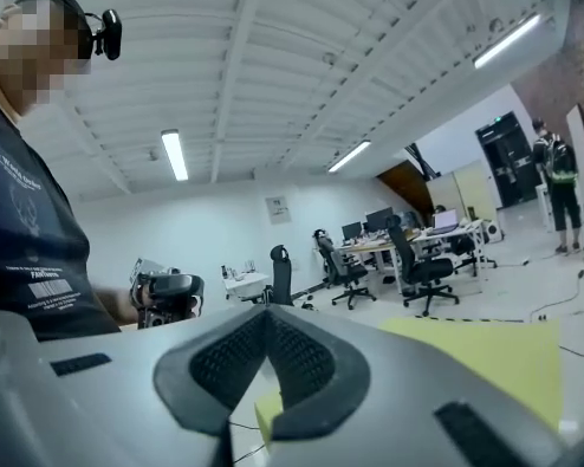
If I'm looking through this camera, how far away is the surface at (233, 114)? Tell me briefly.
The camera is separated from the surface at (233, 114) by 77.5 inches.

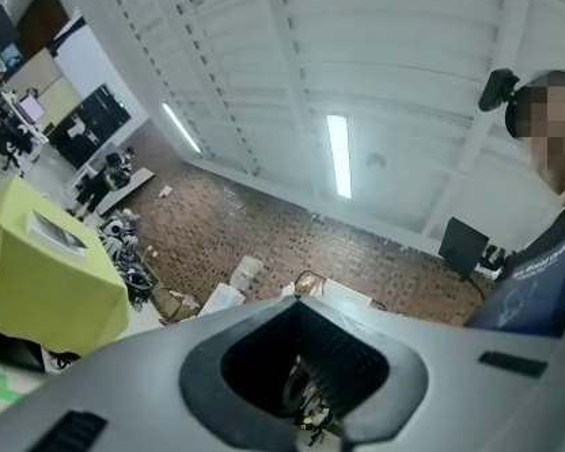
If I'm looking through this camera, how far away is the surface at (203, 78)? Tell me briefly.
The camera is separated from the surface at (203, 78) by 91.3 inches.

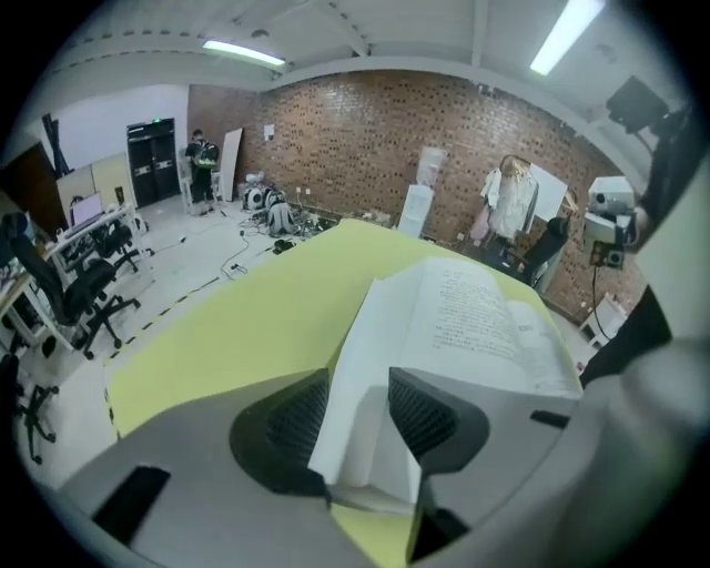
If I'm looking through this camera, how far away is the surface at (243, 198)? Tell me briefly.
The camera is separated from the surface at (243, 198) by 109.0 inches.

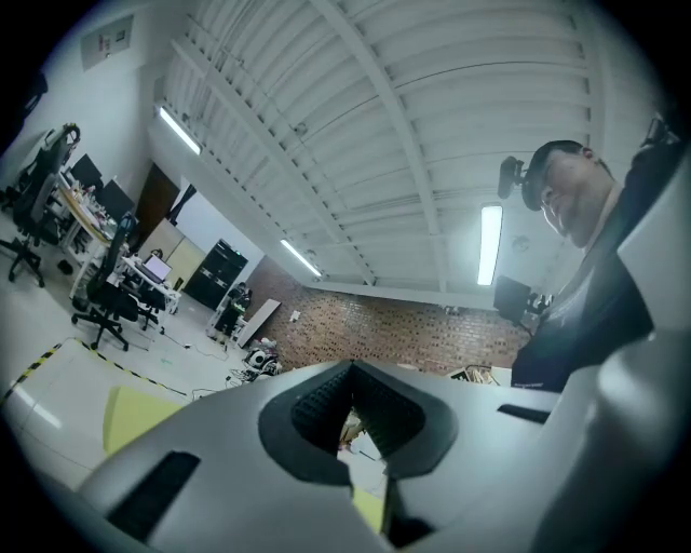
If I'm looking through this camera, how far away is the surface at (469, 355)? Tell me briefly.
The camera is separated from the surface at (469, 355) by 74.2 inches.

